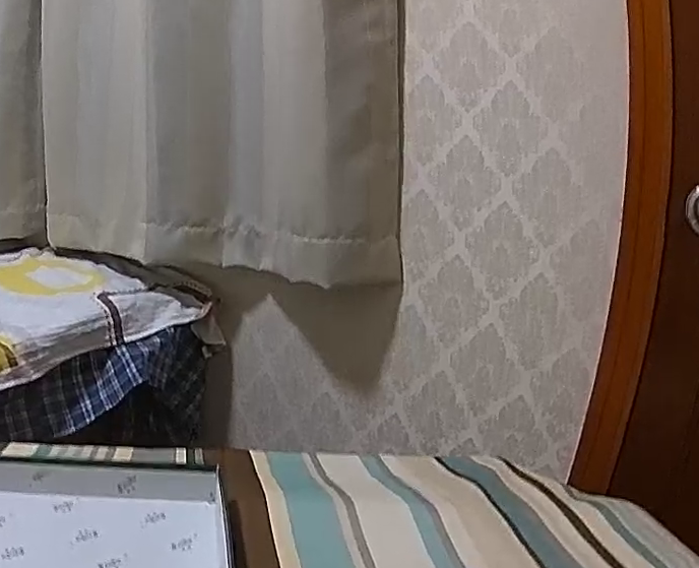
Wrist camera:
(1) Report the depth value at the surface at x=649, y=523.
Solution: 0.577 m
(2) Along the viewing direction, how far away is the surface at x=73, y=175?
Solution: 1.295 m
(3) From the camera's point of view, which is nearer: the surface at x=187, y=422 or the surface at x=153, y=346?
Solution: the surface at x=153, y=346
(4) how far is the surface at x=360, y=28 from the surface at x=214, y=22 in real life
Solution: 0.298 m
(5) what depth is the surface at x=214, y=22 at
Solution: 1.072 m
